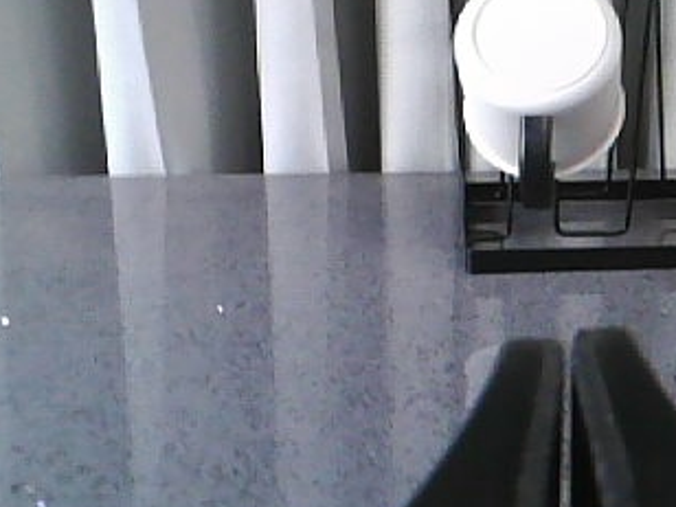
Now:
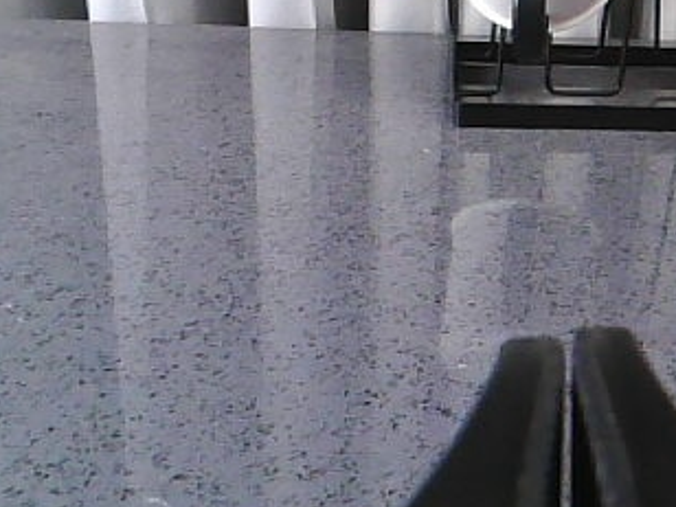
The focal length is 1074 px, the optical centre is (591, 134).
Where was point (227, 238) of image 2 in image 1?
[243, 406]
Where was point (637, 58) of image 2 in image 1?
[644, 191]
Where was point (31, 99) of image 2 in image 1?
[53, 263]
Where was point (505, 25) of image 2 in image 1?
[513, 173]
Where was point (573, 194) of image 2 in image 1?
hidden
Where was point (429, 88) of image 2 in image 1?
[440, 233]
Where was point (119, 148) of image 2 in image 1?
[138, 312]
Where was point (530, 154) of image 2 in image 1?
[541, 300]
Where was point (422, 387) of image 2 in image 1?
out of view
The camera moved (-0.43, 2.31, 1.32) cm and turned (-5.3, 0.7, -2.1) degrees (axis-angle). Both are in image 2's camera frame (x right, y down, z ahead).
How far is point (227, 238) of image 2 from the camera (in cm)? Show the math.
Same point in image 1: (243, 406)
Lens distortion: small
Corrected for the turn = (243, 406) rotated by (5.3, -0.7, 2.1) degrees = (227, 290)
Shift in y = 290 - 238 = 52 px
Pixels from centre = 290 - 134 = 156 px
Depth = (focal length * move down - pixels from centre * move ahead) / shift = (1074 * 2.31 - 156 * 1.32) / 52 = (2480.94 - 205.92) / 52 = 2275.02 / 52 = 43.8 cm
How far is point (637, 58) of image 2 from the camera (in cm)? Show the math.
Same point in image 1: (644, 191)
Lens distortion: small
Corrected for the turn = (644, 191) rotated by (5.3, -0.7, 2.1) degrees = (631, 93)
Shift in y = 93 - 58 = 35 px
Pixels from centre = 93 - 134 = -41 px
Depth = (focal length * move down - pixels from centre * move ahead) / shift = (1074 * 2.31 - (-41) * 1.32) / 35 = (2480.94 - (-54.12)) / 35 = 2535.06 / 35 = 72.4 cm
